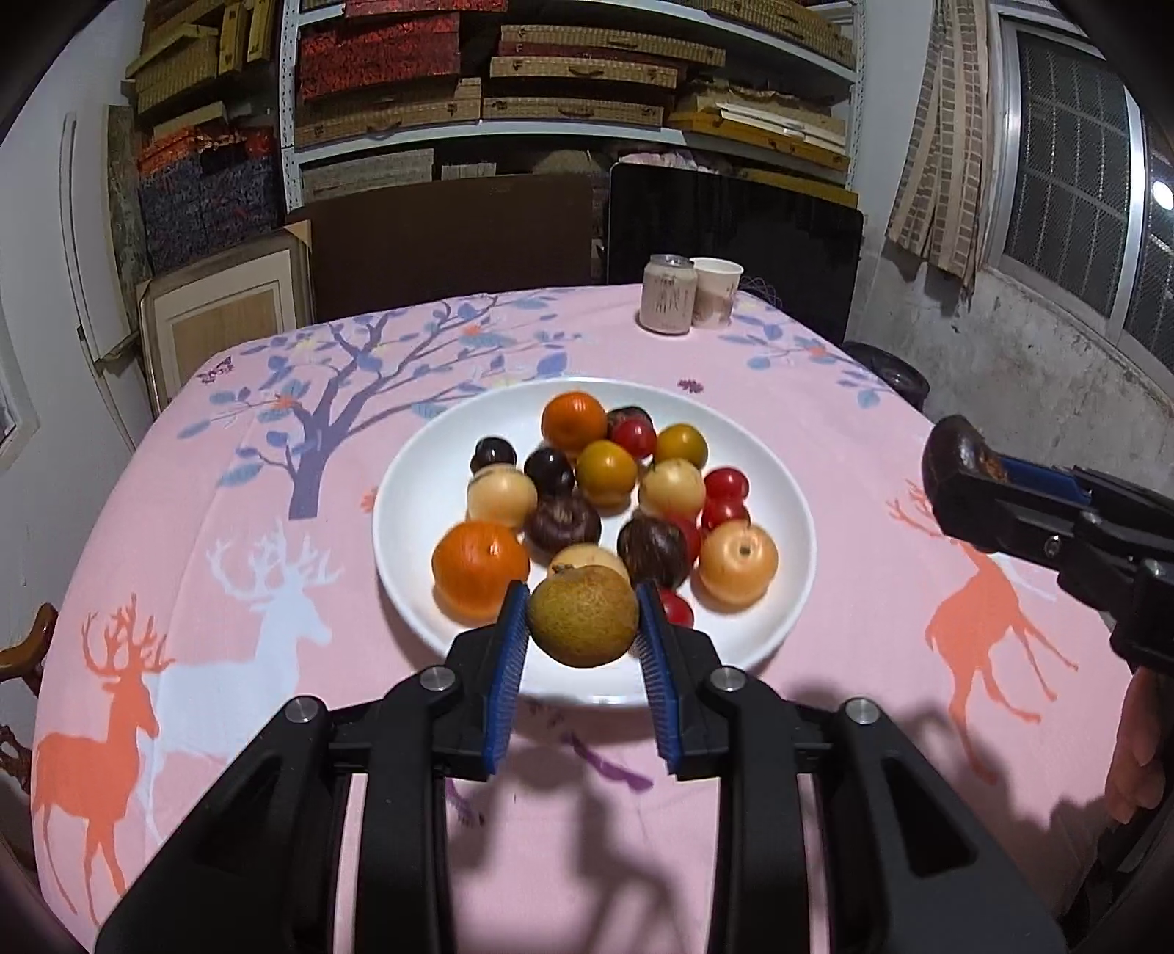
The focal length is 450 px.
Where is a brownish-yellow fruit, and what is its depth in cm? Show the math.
Position in the image: (584, 613)
Edges: (580, 567), (586, 668)
Size in pixels = sqrt((586 - 580)**2 + (668 - 567)**2) = 101 px
Real size ~ 2.6 cm
Depth = focal length * real size / size in pixels = 450 * 2.6 / 101 = 11.6 cm
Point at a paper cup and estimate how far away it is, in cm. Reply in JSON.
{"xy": [716, 292], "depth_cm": 51.0}
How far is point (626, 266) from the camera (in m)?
1.215
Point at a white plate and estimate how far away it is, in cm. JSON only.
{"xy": [412, 470], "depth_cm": 26.9}
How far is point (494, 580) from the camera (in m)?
0.200
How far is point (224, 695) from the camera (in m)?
0.165
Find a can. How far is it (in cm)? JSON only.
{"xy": [667, 294], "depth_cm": 48.9}
